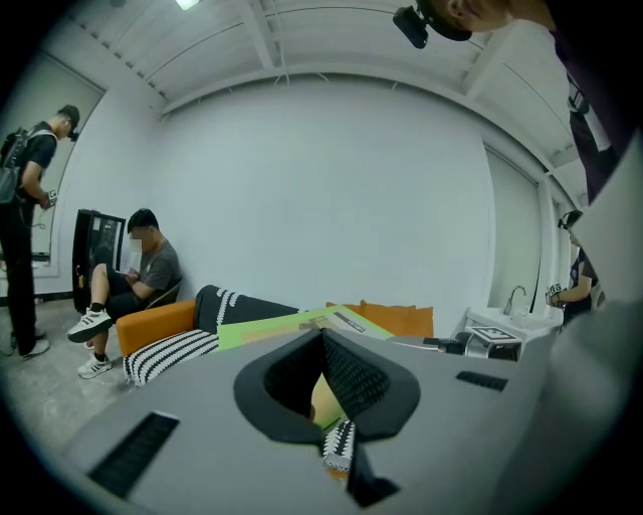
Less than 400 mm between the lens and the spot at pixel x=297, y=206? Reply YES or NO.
NO
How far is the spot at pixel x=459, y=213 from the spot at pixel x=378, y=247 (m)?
They're about 0.782 m apart.
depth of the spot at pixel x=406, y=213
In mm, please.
Maybe 978 mm.
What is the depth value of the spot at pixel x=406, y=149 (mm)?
1001 mm from the camera.
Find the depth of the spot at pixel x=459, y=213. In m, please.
It's roughly 0.951 m from the lens.
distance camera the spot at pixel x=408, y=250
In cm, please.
Around 96.3 cm.
